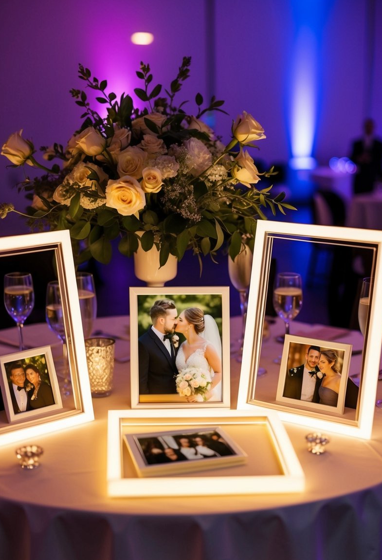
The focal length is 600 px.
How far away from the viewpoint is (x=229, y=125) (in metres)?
10.9

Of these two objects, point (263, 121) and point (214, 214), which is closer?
point (214, 214)

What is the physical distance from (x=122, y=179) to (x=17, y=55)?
7.13m

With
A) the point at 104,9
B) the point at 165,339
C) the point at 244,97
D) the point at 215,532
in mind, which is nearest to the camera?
the point at 215,532

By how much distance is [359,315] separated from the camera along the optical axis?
1.58 m

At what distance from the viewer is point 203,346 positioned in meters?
1.52

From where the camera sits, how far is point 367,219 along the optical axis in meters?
6.41

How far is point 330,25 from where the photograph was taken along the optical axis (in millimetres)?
12029

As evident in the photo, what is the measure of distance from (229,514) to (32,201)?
1.21 meters

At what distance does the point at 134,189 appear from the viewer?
141 cm

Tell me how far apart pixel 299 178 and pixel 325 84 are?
6.58 ft

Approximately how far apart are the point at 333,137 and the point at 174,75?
4.62m

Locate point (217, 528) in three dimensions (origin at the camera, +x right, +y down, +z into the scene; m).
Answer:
(0.05, 0.46, 1.11)

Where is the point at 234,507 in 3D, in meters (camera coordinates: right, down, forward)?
(0.08, 0.43, 1.12)

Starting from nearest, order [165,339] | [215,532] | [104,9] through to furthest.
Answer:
[215,532], [165,339], [104,9]

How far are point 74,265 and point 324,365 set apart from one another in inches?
27.0

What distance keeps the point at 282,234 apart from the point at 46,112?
729cm

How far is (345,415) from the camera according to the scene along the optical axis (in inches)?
57.8

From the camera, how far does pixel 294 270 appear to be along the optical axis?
286 inches

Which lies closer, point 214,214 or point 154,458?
point 154,458

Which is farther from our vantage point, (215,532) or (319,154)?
(319,154)

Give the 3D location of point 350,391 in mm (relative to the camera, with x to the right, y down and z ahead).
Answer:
(397, 278, 1501)

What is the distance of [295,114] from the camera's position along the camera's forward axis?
12.1 meters
